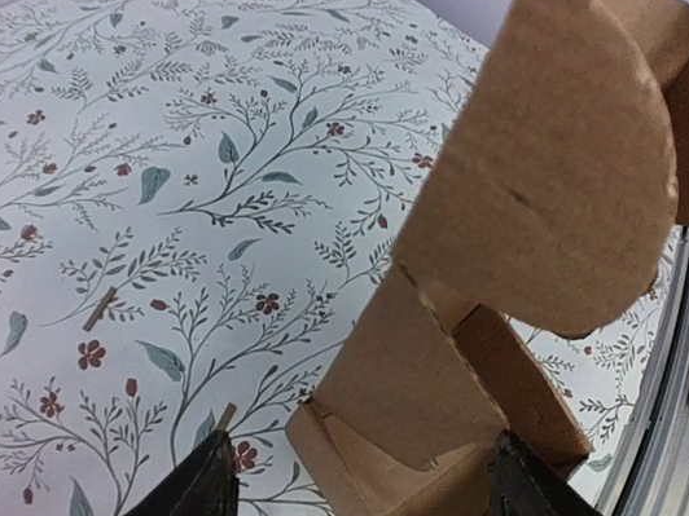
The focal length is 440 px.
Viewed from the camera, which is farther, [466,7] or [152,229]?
[466,7]

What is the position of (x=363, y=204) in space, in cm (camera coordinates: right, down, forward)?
(1.3, -3.7, 30.9)

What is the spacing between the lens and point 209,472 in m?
0.079

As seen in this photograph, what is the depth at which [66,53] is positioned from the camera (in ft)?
1.041

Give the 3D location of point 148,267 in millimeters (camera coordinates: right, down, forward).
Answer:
(-115, 6, 242)

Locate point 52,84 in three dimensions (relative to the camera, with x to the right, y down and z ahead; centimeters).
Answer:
(-24.7, -14.0, 29.5)

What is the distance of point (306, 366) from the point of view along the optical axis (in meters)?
0.237

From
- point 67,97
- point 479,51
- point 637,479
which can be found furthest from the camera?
point 479,51

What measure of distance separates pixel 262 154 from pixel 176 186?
0.223ft

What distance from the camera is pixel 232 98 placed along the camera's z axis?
0.333 meters

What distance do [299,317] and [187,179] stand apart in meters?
0.122

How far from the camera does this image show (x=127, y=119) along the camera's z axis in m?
0.296

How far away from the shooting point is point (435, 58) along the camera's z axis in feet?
1.485

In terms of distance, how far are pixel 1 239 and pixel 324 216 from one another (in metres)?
0.216

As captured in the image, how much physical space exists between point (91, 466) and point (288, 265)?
0.162 m

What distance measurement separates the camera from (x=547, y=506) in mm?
63

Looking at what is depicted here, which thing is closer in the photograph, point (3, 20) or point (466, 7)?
point (3, 20)

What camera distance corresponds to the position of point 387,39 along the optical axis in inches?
17.73

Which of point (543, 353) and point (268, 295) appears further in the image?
point (543, 353)

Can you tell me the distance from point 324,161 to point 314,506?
0.762 ft

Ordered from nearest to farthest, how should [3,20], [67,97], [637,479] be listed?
1. [637,479]
2. [67,97]
3. [3,20]

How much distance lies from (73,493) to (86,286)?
0.115m

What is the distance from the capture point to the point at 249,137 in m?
0.315
